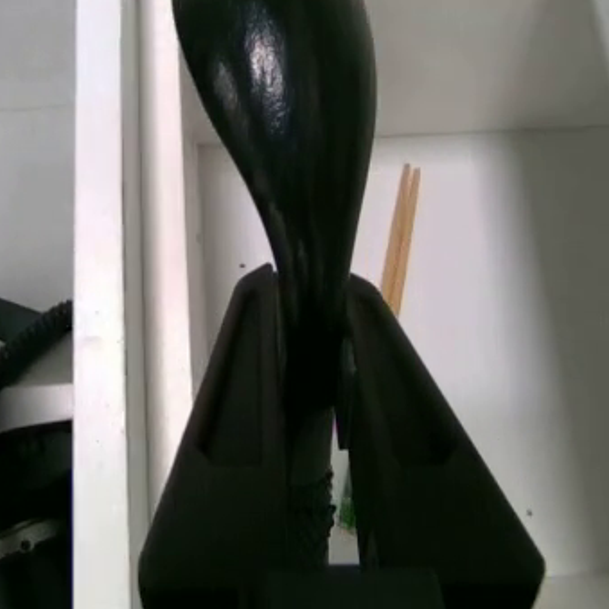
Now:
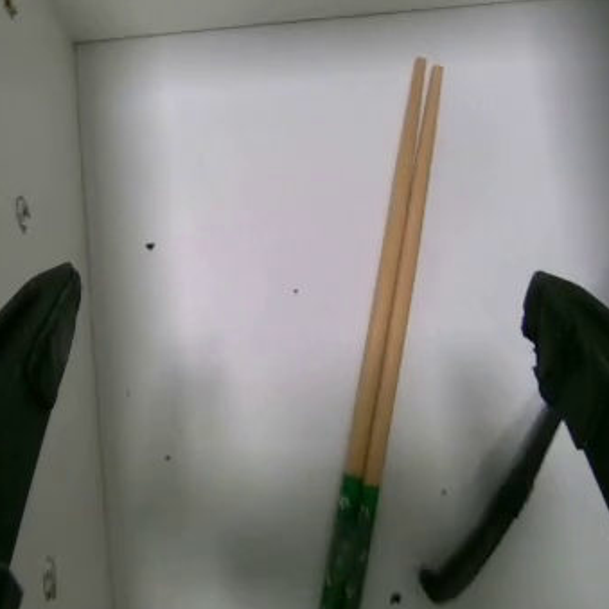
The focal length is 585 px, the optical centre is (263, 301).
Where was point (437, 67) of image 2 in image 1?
[417, 168]
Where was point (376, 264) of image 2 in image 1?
[381, 279]
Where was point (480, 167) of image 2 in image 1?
[441, 226]
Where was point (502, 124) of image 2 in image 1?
[453, 202]
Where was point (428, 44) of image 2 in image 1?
[411, 155]
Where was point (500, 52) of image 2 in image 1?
[453, 161]
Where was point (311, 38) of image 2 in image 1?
hidden
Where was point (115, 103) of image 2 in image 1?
[229, 182]
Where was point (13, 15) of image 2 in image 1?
[195, 139]
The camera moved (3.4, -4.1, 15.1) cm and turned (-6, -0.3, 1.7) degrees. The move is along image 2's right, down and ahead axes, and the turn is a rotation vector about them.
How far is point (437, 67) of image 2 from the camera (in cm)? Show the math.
Same point in image 1: (417, 168)
Lens distortion: small
Corrected for the turn = (417, 168) rotated by (6, 0.3, -1.7) degrees = (420, 97)
Shift in y = 97 - 67 = 30 px
Pixels from centre = 97 - 301 = -204 px
Depth = (focal length * move down - pixels from centre * move ahead) / shift = (585 * (-4.1) - (-204) * 15.1) / 30 = (-2398.5 - (-3080.4)) / 30 = 681.9 / 30 = 22.7 cm
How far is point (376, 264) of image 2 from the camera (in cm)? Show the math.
Same point in image 1: (381, 279)
Lens distortion: small
Corrected for the turn = (381, 279) rotated by (6, 0.3, -1.7) degrees = (384, 214)
Shift in y = 214 - 264 = -50 px
Pixels from centre = 214 - 301 = -87 px
Depth = (focal length * move down - pixels from centre * move ahead) / shift = (585 * (-4.1) - (-87) * 15.1) / (-50) = (-2398.5 - (-1313.7)) / (-50) = -1084.8 / (-50) = 21.7 cm
